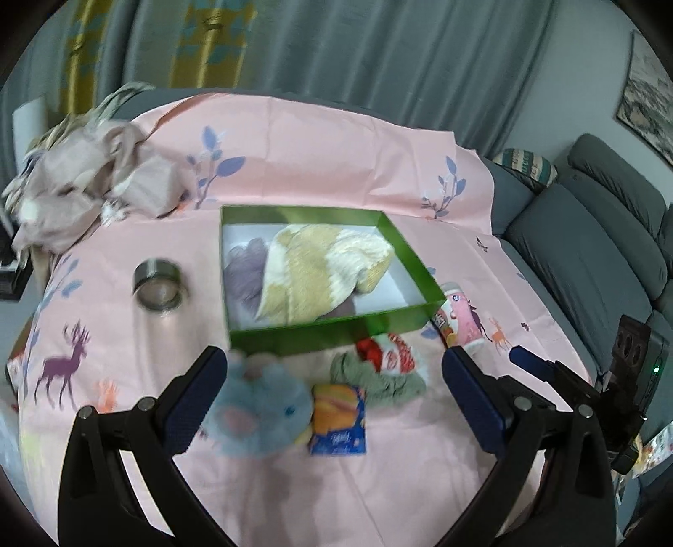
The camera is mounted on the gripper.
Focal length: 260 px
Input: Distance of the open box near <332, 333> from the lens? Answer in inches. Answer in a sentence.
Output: The open box near <332, 333> sits 10.3in from the camera.
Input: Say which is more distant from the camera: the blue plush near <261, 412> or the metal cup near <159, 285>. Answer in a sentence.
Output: Seen from the camera, of the blue plush near <261, 412> and the metal cup near <159, 285> the further one is the metal cup.
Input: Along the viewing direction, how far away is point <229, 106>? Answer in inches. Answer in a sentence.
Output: Seen from the camera, point <229, 106> lies at a depth of 15.4in.
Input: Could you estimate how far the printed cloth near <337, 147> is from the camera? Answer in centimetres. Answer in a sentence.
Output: The range from the camera to the printed cloth near <337, 147> is 49.5cm.
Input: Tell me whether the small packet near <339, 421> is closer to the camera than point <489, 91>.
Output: yes
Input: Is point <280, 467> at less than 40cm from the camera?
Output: yes
